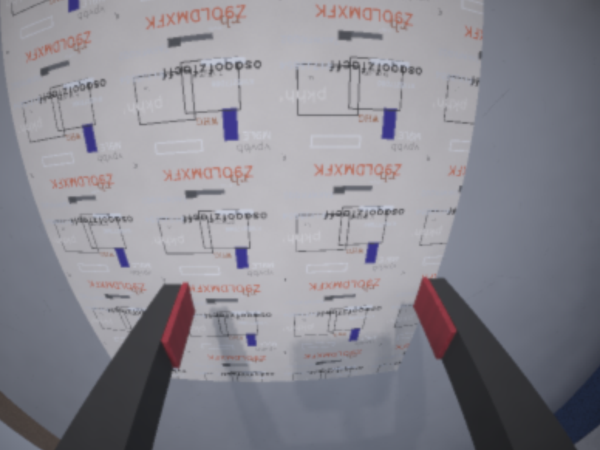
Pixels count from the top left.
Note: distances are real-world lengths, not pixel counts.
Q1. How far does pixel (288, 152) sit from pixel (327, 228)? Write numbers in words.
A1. four centimetres

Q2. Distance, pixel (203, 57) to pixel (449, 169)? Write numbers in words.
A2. eleven centimetres

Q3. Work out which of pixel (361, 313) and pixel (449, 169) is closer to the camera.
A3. pixel (449, 169)

